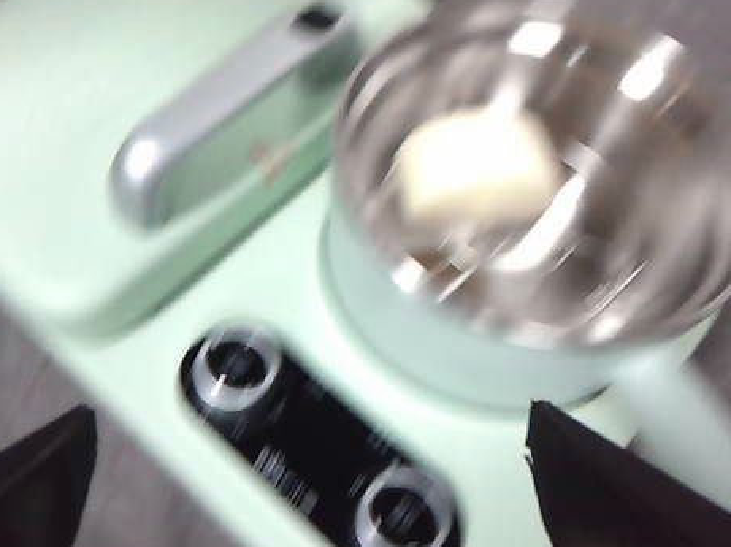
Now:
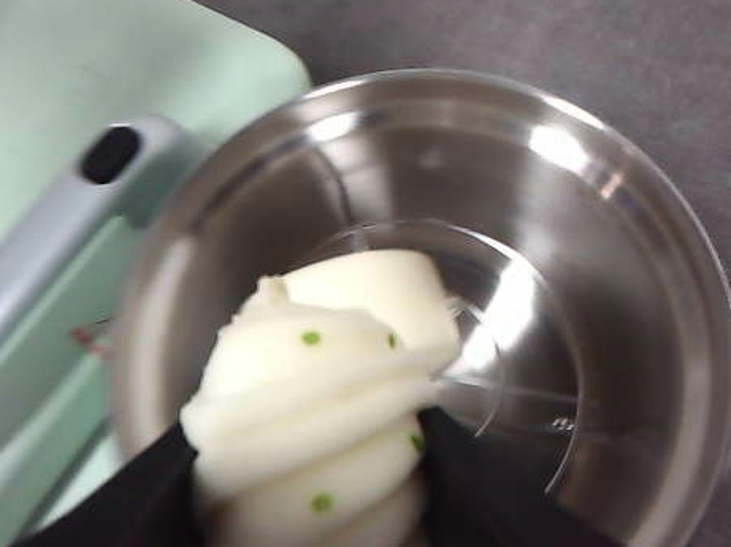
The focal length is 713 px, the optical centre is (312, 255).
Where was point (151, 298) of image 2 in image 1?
[356, 104]
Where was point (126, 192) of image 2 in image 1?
[325, 44]
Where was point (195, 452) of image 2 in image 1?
on the gripper
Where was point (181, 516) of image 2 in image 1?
on the gripper
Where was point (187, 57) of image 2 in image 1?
out of view
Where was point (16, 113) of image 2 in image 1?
out of view
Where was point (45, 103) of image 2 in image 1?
out of view
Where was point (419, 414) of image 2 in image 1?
on the gripper
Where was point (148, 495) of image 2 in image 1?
on the gripper
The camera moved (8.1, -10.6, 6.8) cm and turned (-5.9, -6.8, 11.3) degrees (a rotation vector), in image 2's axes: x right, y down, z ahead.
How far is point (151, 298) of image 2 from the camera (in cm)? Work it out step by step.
In image 1: (356, 104)
Lens distortion: small
Without the rotation = (356, 104) rotated by (5.9, 6.8, -11.3) degrees = (405, 9)
Disparity in y = 9 - 298 = -289 px
Pixels from centre = 9 - 255 = -246 px
Depth = (focal length * move down - pixels from centre * move ahead) / disparity = (713 * (-10.6) - (-246) * 6.8) / (-289) = (-7557.8 - (-1672.8)) / (-289) = -5885 / (-289) = 20.4 cm
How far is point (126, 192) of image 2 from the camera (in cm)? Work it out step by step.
In image 1: (325, 44)
Lens distortion: small
Without the rotation = (325, 44) rotated by (5.9, 6.8, -11.3) degrees = (361, -47)
Disparity in y = -47 - 192 = -239 px
Pixels from centre = -47 - 255 = -302 px
Depth = (focal length * move down - pixels from centre * move ahead) / disparity = (713 * (-10.6) - (-302) * 6.8) / (-239) = (-7557.8 - (-2053.6)) / (-239) = -5504.2 / (-239) = 23.0 cm
